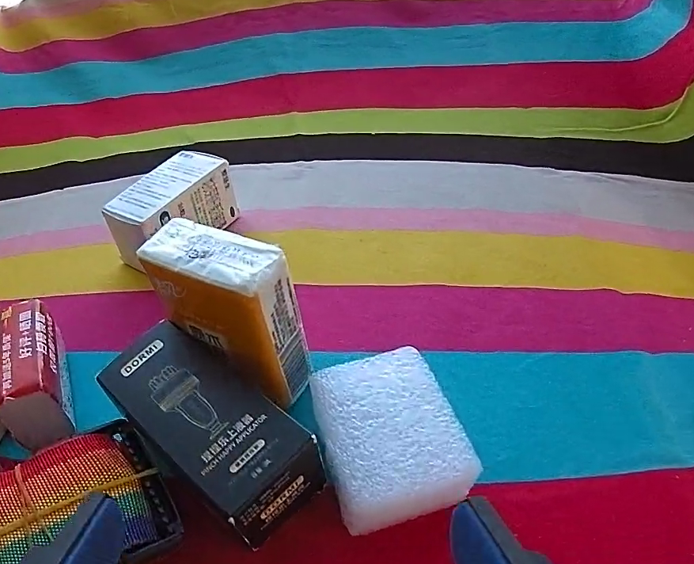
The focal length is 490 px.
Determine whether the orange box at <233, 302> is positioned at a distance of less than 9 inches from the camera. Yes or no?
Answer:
Yes
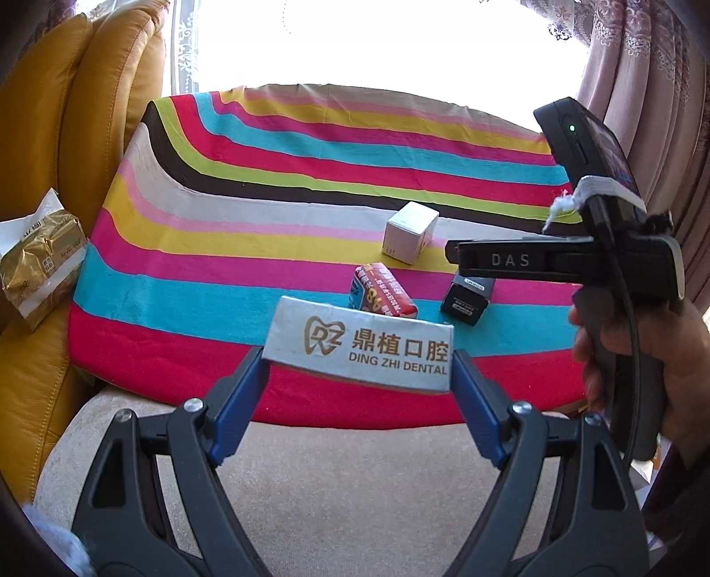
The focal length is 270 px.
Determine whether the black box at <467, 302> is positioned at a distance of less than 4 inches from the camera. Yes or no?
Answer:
No
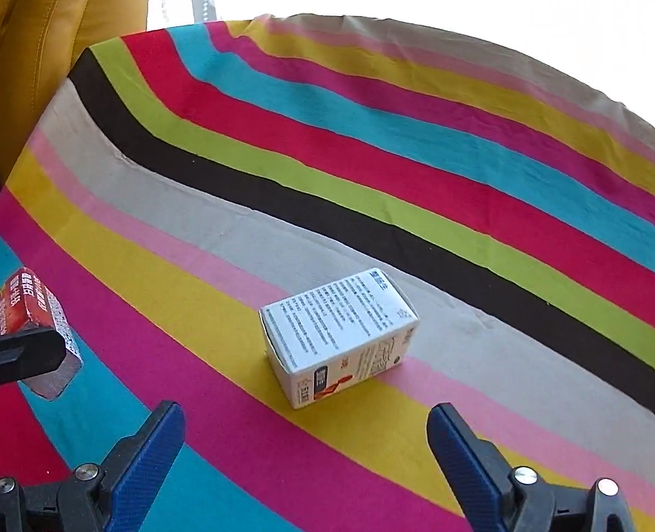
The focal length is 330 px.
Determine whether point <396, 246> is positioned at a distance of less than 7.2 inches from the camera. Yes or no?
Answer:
No
